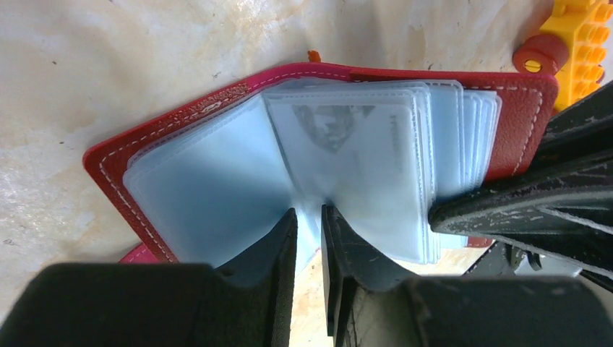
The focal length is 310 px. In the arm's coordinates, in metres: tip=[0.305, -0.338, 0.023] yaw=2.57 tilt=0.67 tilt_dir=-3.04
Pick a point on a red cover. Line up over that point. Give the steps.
Red cover: pixel (526, 90)
Where the gripper would land: (311, 214)
Offset right in the image ≈ 0.035 m
Offset up in the image ≈ 0.065 m
Image right, in the arm's axes = (cos(yaw), sin(yaw)) = (cos(2.57), sin(2.57)) = (-0.841, 0.541)
Image up, in the arm's axes = (-sin(yaw), cos(yaw)) = (-0.541, -0.841)
Move = offset right × image right + offset up × image up = 0.035 × (-0.841, 0.541) + 0.065 × (-0.541, -0.841) = (-0.065, -0.036) m
New position = tip + move = (0.305, -0.338) + (-0.065, -0.036) = (0.240, -0.374) m
Length of the move = √((-0.065)² + (-0.036)²) = 0.074 m
Lined up before moving (within 0.02 m)? 0.074 ≥ 0.02, so no
